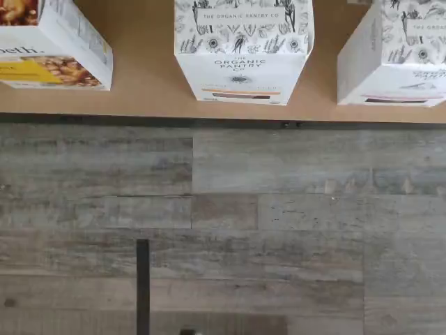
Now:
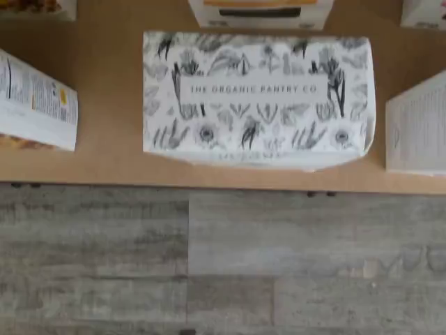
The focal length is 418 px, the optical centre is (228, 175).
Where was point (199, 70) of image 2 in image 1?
[209, 5]
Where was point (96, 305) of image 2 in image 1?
[121, 216]
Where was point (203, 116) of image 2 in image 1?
[211, 32]
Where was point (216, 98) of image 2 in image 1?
[219, 21]
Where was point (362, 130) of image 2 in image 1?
[305, 40]
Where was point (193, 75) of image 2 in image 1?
[205, 8]
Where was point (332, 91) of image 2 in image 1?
[287, 16]
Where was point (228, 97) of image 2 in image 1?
[226, 20]
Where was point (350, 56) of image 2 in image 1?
out of view
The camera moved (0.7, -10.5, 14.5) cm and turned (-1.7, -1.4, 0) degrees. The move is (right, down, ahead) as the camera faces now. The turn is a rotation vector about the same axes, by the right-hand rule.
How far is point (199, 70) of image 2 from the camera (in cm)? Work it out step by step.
In image 1: (209, 5)
Lens distortion: small
Corrected for the turn = (209, 5) rotated by (1.7, 1.4, 0) degrees = (219, -9)
Disparity in y = -9 - 70 = -79 px
Pixels from centre = -9 - 175 = -184 px
Depth = (focal length * move down - pixels from centre * move ahead) / disparity = (418 * (-10.5) - (-184) * 14.5) / (-79) = (-4389 - (-2668)) / (-79) = -1721 / (-79) = 21.8 cm
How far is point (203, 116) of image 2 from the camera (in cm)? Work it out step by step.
In image 1: (211, 32)
Lens distortion: small
Corrected for the turn = (211, 32) rotated by (1.7, 1.4, 0) degrees = (221, 18)
Disparity in y = 18 - 116 = -98 px
Pixels from centre = 18 - 175 = -157 px
Depth = (focal length * move down - pixels from centre * move ahead) / disparity = (418 * (-10.5) - (-157) * 14.5) / (-98) = (-4389 - (-2276.5)) / (-98) = -2112.5 / (-98) = 21.6 cm
